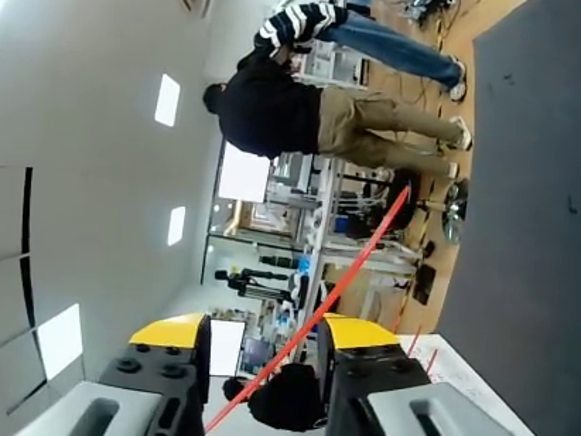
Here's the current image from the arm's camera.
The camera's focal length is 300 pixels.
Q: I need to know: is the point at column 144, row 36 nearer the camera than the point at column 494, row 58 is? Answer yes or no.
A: No
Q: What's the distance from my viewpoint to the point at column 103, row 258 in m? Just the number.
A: 2.58
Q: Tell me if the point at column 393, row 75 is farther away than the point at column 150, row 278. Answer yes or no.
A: No
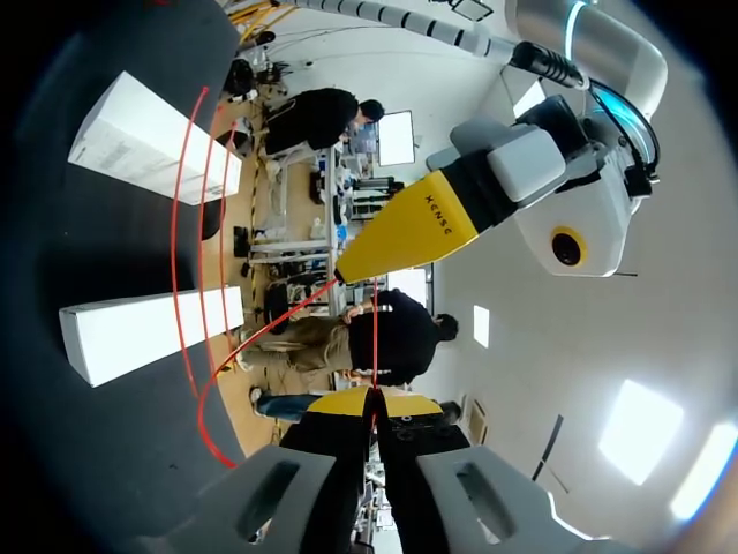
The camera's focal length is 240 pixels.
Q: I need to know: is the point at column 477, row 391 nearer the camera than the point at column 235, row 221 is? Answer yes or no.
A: No
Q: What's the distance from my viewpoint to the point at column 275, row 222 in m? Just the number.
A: 2.26
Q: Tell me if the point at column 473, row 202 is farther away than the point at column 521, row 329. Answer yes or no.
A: No
